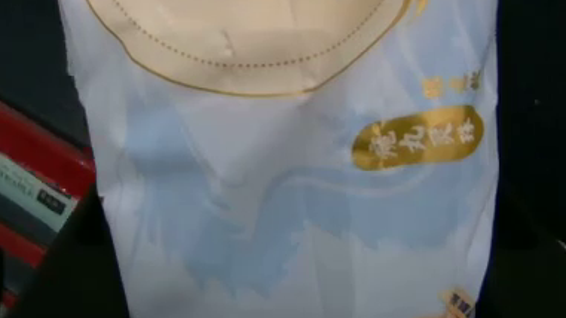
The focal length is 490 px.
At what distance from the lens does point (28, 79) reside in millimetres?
356

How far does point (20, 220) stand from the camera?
2.273 ft

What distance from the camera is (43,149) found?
13.83 inches

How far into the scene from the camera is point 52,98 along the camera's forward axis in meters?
0.355

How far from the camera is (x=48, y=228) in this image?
2.298ft

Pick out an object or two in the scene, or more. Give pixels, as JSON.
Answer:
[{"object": "white pack", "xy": [280, 147]}]
